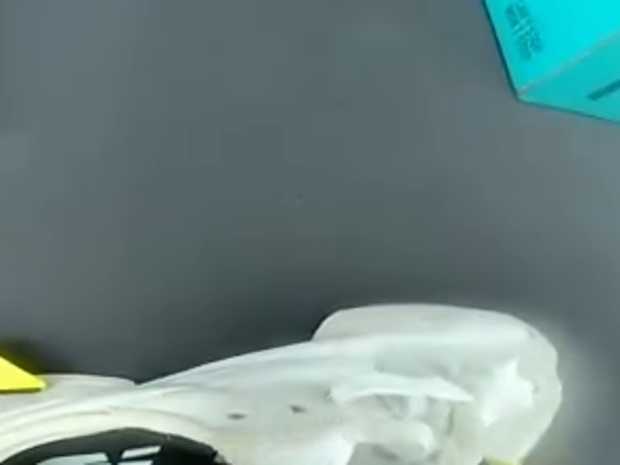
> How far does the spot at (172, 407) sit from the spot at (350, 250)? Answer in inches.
Estimated: 5.4 in.
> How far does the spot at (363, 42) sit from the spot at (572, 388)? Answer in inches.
Estimated: 10.5 in.
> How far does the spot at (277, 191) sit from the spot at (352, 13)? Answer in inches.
Estimated: 5.2 in.
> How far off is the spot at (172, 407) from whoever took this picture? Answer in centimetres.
Maybe 11.0 cm.
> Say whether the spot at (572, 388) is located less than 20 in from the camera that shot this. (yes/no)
yes
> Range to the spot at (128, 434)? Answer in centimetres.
That's 13.9 cm.
